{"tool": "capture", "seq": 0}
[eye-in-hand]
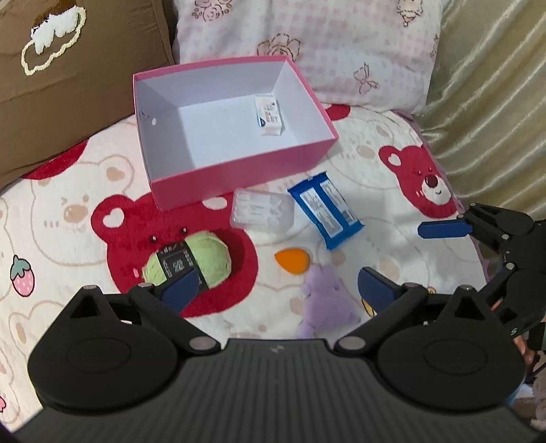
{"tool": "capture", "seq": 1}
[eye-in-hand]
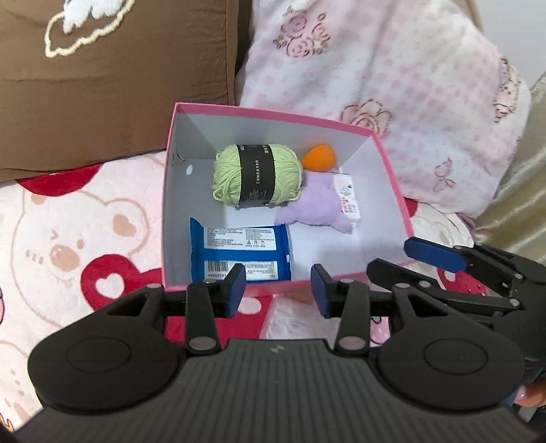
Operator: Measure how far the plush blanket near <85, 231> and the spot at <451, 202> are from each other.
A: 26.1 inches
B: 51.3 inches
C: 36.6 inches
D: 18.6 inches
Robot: A: 26.1 inches
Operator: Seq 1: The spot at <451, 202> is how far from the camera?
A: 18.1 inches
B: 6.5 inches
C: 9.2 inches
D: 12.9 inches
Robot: A: 18.1 inches
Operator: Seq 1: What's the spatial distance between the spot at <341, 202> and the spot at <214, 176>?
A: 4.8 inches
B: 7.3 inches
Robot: B: 7.3 inches
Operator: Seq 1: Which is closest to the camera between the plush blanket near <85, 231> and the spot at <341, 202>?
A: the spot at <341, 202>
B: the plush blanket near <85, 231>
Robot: B: the plush blanket near <85, 231>
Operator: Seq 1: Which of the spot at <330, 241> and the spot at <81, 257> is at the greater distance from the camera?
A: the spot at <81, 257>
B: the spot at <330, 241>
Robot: B: the spot at <330, 241>
